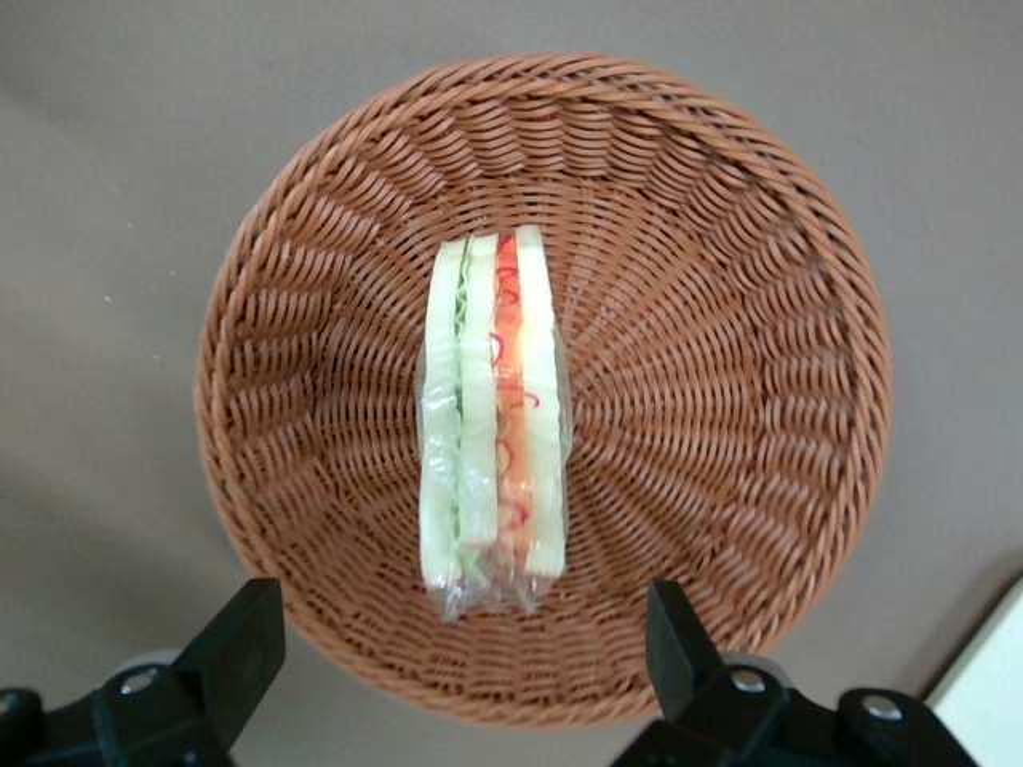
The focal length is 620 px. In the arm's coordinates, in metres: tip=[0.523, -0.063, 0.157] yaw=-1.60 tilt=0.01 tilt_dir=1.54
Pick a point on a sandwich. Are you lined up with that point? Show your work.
Sandwich: at (493, 416)
Going straight down, the gripper lands at: (477, 542)
Offset right in the image ≈ 0.005 m
Offset up in the image ≈ 0.034 m
Image right, in the arm's axes = (cos(yaw), sin(yaw)) = (cos(-1.60), sin(-1.60)) = (-0.029, -1.000)
Image up, in the arm's axes = (-sin(yaw), cos(yaw)) = (1.000, -0.029)
Move = offset right * image right + offset up * image up = 0.005 * (-0.029, -1.000) + 0.034 * (1.000, -0.029) = (0.034, -0.006) m
Goal = tip + move = (0.523, -0.063) + (0.034, -0.006) = (0.557, -0.069) m
Length of the move = sqrt(0.034^2 + (-0.006)^2) = 0.035 m
Lined up (within 0.02 m)? 0.035 >= 0.02, so no
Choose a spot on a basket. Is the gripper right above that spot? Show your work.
Basket: at (720, 320)
Going straight down, the gripper lands at: (477, 542)
Offset right in the image ≈ 0.109 m
Offset up in the image ≈ 0.062 m
Image right, in the arm's axes = (cos(yaw), sin(yaw)) = (cos(-1.60), sin(-1.60)) = (-0.029, -1.000)
Image up, in the arm's axes = (-sin(yaw), cos(yaw)) = (1.000, -0.029)
Move = offset right * image right + offset up * image up = 0.109 * (-0.029, -1.000) + 0.062 * (1.000, -0.029) = (0.059, -0.111) m
Goal = tip + move = (0.523, -0.063) + (0.059, -0.111) = (0.582, -0.174) m
Length of the move = sqrt(0.059^2 + (-0.111)^2) = 0.126 m
Lined up (within 0.02 m)? 0.126 >= 0.02, so no
